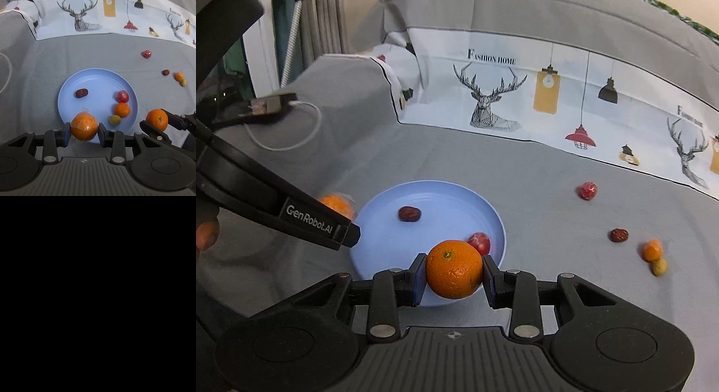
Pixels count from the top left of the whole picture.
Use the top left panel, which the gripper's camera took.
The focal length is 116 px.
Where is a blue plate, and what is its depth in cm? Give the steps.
Pixel: (97, 80)
Opposite edges: (59, 91), (138, 105)
Size in pixels = sqrt((138 - 59)^2 + (105 - 91)^2) = 80 px
Physical size: about 20.0 cm
Depth = focal length * physical size / size in pixels = 116 * 20.0 / 80 = 29.0 cm
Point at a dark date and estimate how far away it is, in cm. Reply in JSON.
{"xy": [165, 72], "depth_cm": 34.4}
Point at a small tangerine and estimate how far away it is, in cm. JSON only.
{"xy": [179, 75], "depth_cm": 33.0}
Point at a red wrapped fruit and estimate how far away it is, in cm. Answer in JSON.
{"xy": [122, 96], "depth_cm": 27.9}
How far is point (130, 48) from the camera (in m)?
0.403
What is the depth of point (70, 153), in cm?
23.8
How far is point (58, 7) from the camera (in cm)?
40.0
